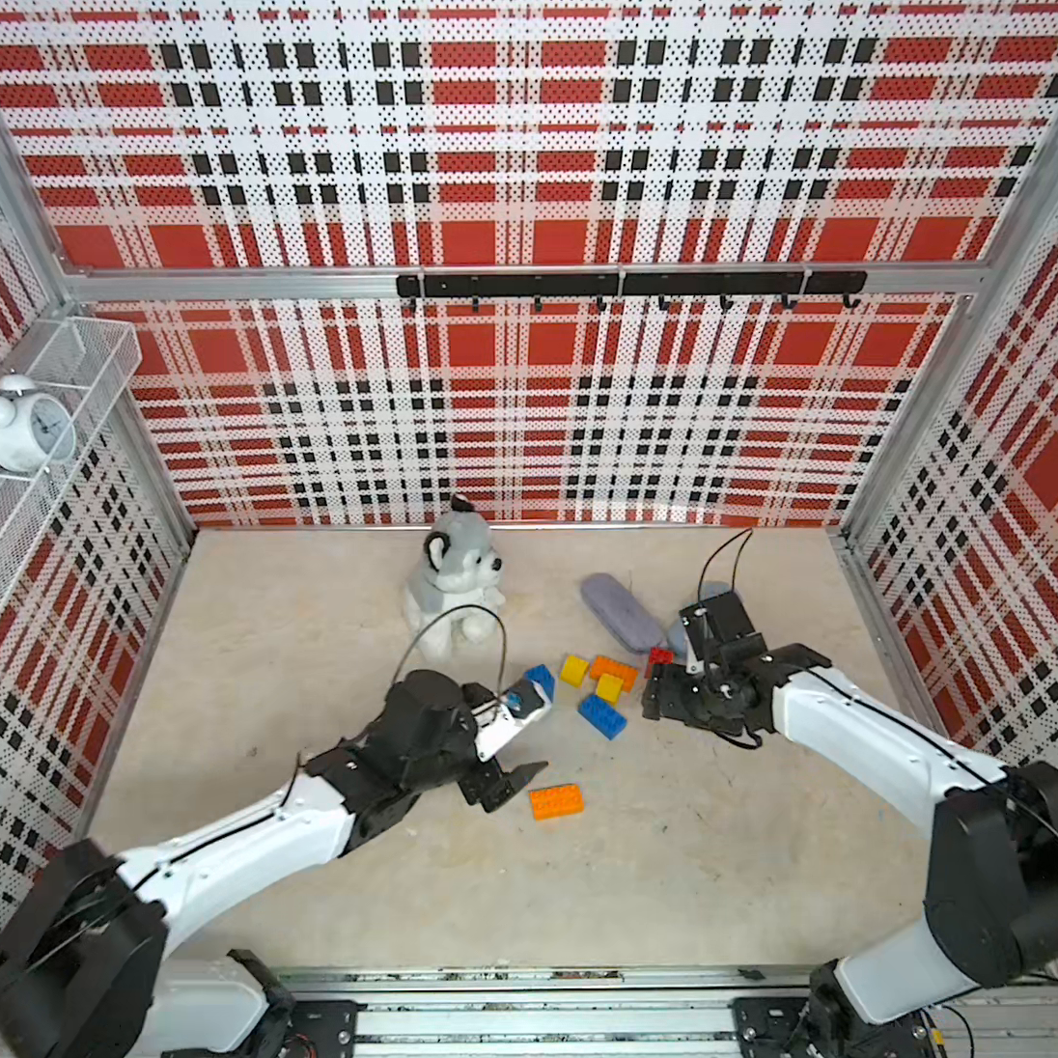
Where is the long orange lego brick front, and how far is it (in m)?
(548, 801), 0.906 m
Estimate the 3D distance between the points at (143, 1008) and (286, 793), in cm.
16.8
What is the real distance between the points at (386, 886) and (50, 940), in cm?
44.9
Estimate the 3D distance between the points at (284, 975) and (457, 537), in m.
0.566
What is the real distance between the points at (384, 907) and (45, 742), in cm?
47.8
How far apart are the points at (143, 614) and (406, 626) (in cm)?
44.0
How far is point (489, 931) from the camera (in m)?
0.821
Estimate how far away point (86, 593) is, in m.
0.992
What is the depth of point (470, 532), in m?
0.953
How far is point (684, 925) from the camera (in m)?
0.832
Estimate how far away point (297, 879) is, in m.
0.549
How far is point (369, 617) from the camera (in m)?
1.125
